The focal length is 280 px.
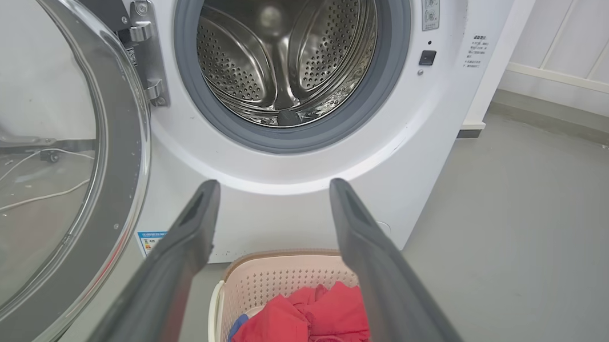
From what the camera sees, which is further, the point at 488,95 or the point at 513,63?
the point at 513,63

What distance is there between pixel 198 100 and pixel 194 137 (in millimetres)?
65

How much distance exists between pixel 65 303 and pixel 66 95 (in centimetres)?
19.4

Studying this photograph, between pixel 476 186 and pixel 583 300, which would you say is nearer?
pixel 583 300

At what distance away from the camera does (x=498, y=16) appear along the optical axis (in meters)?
0.407

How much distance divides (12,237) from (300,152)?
39.2cm

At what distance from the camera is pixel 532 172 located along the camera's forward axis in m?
1.103

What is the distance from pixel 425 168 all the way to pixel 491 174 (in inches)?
27.03

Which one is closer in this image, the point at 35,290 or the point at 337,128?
the point at 35,290

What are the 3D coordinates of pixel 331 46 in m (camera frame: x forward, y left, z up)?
(0.794, -0.075, 0.351)

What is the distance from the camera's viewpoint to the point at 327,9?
73.8 centimetres

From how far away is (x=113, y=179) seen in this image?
29.4cm

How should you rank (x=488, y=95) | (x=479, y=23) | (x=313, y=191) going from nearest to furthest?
(x=479, y=23), (x=313, y=191), (x=488, y=95)

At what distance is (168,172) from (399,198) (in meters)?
0.448

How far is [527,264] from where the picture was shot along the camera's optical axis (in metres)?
0.747

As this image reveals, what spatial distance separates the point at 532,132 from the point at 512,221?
2.504ft

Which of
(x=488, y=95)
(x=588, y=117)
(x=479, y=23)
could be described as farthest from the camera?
(x=588, y=117)

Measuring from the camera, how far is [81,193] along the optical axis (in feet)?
0.899

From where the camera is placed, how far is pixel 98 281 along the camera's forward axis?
0.256 meters

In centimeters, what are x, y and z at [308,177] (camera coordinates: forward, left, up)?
(53.6, -0.6, -1.2)

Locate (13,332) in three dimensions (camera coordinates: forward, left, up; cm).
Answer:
(20.3, 24.5, -13.7)

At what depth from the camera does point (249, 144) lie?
1.562 ft

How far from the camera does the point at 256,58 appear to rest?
2.436 feet
